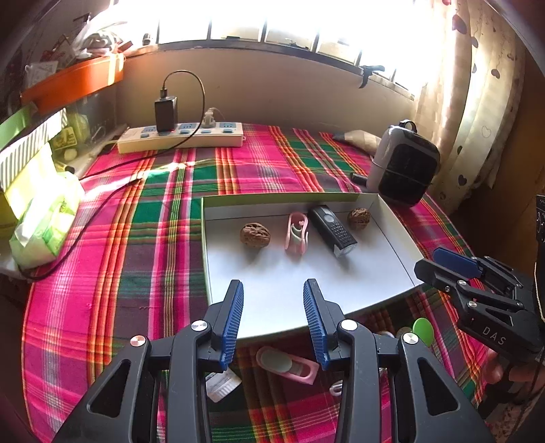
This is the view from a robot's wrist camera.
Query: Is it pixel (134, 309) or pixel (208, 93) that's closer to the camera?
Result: pixel (134, 309)
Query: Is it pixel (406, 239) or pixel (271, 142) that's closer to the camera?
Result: pixel (406, 239)
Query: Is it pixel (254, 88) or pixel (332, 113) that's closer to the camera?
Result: pixel (254, 88)
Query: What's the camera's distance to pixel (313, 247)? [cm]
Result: 23.2
